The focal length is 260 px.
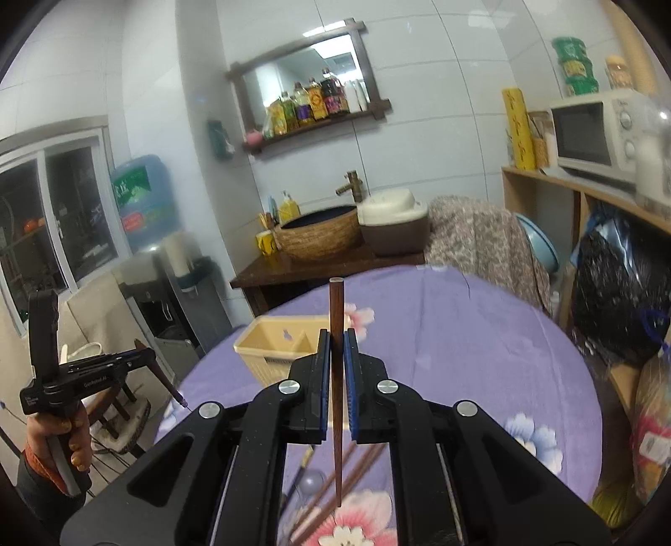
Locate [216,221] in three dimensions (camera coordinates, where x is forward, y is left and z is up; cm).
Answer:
(100.2, 51.0, 20.8)

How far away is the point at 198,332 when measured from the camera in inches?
39.73

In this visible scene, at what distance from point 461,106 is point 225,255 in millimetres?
1290

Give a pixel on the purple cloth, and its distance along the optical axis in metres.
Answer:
(461, 357), 0.371 metres

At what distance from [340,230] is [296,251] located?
0.186 meters

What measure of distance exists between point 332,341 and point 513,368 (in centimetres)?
35.6

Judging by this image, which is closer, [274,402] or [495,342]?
[274,402]

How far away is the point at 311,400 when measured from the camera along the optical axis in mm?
72

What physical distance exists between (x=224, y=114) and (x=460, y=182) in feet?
4.009

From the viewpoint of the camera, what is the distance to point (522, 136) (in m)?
0.739

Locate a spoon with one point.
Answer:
(312, 483)

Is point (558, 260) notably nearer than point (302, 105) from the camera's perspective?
Yes

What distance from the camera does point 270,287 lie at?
1.117 metres

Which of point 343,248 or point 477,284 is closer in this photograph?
point 477,284

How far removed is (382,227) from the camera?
2.534 feet

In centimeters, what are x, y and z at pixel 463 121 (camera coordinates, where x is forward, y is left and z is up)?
(95.2, -59.6, 70.0)

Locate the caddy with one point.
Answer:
[278, 350]

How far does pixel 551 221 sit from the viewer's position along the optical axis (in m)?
0.875

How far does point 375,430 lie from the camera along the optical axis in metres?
0.061

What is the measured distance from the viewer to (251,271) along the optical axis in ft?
3.566
